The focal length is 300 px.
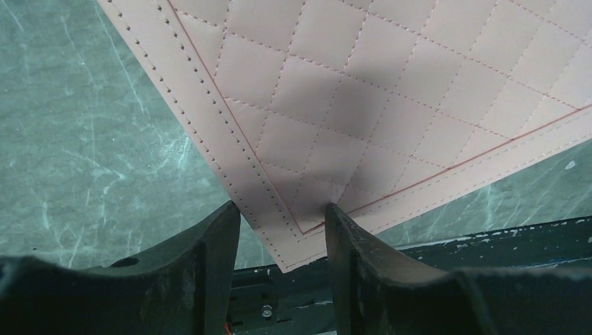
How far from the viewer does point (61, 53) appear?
191mm

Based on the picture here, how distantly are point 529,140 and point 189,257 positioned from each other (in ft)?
0.525

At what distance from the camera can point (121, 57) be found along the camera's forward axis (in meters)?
0.197

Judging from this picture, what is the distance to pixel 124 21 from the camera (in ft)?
0.324

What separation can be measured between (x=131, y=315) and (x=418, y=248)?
319mm

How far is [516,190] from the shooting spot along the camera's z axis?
30.3 cm

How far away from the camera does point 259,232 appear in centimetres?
14.8

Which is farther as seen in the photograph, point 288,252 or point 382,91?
point 288,252

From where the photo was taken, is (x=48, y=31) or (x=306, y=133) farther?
(x=48, y=31)

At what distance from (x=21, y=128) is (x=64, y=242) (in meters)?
0.104

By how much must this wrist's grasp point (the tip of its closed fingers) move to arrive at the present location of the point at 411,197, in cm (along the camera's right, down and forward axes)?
(6.5, -0.3, 0.2)

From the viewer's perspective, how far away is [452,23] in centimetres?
11.3

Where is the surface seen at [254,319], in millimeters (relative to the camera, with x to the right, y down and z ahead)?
(-44, 163, 325)

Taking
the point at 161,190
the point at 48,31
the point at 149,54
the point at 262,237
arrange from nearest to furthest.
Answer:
the point at 149,54 < the point at 262,237 < the point at 48,31 < the point at 161,190

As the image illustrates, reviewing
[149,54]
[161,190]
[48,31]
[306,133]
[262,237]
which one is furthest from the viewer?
[161,190]

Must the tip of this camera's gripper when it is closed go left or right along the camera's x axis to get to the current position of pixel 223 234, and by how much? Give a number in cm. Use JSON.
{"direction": "left", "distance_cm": 2.0}

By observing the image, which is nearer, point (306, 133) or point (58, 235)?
point (306, 133)

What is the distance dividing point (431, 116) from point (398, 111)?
16 mm

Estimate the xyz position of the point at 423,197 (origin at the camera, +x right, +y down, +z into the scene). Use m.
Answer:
(0.065, 0.014, 0.153)

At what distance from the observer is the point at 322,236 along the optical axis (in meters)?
0.157

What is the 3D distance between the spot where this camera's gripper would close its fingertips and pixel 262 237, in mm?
19

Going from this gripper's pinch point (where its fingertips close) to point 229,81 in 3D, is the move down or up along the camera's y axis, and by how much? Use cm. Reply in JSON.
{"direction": "up", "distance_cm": 5.0}

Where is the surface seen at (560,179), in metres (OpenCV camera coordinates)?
(0.272, 0.010, 0.305)

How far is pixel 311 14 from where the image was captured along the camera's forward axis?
105 mm

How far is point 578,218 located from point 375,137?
1.175 feet

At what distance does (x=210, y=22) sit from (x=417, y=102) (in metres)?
0.087

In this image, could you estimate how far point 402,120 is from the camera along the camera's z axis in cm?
13.0
